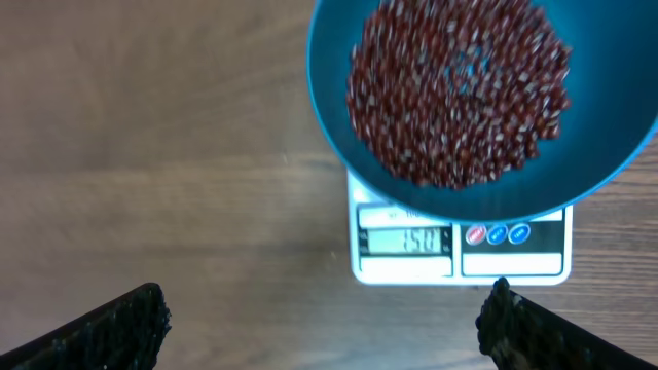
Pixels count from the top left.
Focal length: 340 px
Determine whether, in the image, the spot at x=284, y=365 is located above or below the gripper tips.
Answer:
Below.
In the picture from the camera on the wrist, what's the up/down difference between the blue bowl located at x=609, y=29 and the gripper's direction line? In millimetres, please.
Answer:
up 70
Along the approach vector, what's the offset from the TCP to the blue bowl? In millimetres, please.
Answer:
123
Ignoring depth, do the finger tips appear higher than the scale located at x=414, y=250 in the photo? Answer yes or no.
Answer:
No.
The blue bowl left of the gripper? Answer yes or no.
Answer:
No.
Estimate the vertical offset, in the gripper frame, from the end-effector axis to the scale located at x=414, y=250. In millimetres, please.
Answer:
down 79
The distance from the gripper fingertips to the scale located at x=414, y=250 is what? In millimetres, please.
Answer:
165
